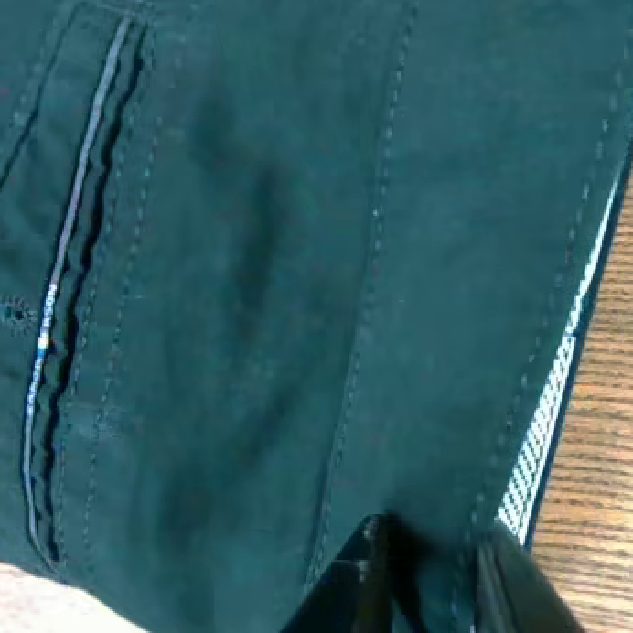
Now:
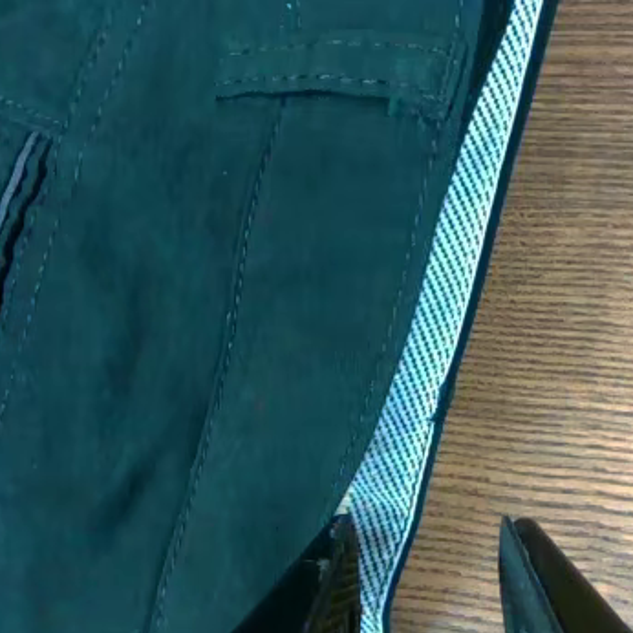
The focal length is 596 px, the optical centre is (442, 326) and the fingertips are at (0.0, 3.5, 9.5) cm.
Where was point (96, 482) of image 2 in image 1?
[234, 402]
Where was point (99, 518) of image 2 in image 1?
[242, 438]
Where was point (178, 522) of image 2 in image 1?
[336, 437]
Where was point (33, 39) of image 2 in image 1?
out of view
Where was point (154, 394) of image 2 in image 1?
[293, 303]
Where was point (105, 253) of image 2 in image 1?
[220, 148]
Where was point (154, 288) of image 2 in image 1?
[283, 182]
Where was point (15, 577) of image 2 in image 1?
[149, 507]
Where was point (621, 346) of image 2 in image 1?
out of view
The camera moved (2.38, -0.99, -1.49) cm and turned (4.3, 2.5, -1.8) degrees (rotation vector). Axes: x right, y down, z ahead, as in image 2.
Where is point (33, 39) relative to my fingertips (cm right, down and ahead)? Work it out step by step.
Match in image 1: out of view, so can't triangulate
Estimated depth: about 11.8 cm
Right of the camera: about -8.2 cm
Down from the camera: about -5.8 cm
Offset = (right, down, depth) - fingertips = (-8.2, -5.8, 11.8) - (0.0, 3.5, 9.5) = (-8.2, -9.3, 2.3) cm
If I closed now, would that point be between the fingertips? no
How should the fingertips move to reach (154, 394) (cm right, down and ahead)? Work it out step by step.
Match in image 1: (293, 303)
Lens distortion: small
Corrected for the turn = (293, 303) rotated by (-4.3, -2.5, 1.8) degrees = (265, 343)
Disparity in x = 265 - 154 = 111 px
Pixels from centre = 265 - 442 = -177 px
Depth = (focal length * move right - pixels from centre * move ahead) / disparity = (596 * 2.38 - (-177) * (-1.49)) / 111 = (1418.48 - 263.73) / 111 = 1154.75 / 111 = 10.4 cm
Right of the camera = (x - centre x) * depth / focal length = (154 - 442) * 10.4 / 596 = -5.0 cm
Down from the camera = (y - centre y) * depth / focal length = (394 - 326) * 10.4 / 596 = 1.2 cm
Offset = (right, down, depth) - fingertips = (-5.0, 1.2, 10.4) - (0.0, 3.5, 9.5) = (-5.0, -2.3, 0.9) cm
If I closed now, would that point be between the fingertips? no
